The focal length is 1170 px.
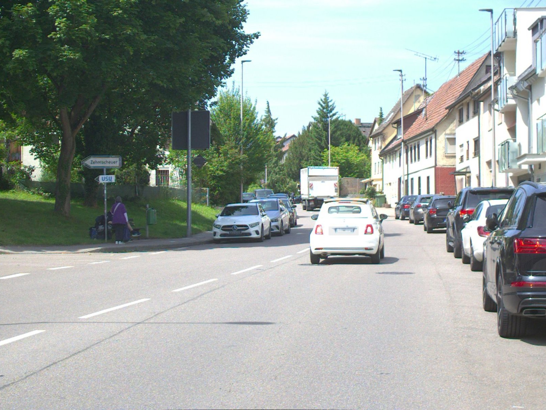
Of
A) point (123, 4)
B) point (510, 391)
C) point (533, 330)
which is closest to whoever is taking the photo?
point (510, 391)

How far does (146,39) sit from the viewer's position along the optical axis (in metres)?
37.5

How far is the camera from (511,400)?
8.97 meters

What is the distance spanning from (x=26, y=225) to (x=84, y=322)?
25.7 metres

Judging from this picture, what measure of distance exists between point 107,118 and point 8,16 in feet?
38.4

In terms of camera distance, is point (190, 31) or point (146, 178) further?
point (146, 178)

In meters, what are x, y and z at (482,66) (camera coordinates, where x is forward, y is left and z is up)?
(78.94, -14.07, 9.23)

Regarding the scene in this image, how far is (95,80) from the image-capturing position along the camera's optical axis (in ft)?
140

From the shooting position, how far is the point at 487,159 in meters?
66.5

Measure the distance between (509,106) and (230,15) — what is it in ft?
71.3

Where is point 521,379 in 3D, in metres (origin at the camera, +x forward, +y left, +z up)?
(9.89, -2.10, -1.46)

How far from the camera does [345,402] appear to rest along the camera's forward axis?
29.1 ft

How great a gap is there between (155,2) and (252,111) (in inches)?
1415

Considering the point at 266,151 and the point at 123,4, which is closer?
the point at 123,4

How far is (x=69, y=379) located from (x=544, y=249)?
16.6 feet

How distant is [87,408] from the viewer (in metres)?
8.56

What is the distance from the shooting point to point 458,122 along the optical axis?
7486 cm

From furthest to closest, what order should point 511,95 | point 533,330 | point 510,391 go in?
point 511,95 > point 533,330 > point 510,391

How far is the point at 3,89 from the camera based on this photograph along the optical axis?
38664 mm

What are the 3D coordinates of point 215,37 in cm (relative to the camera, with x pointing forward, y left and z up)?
(4301, 213, 611)

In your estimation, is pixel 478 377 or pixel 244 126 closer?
pixel 478 377

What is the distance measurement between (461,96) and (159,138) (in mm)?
31727

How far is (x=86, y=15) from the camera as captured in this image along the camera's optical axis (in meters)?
35.8
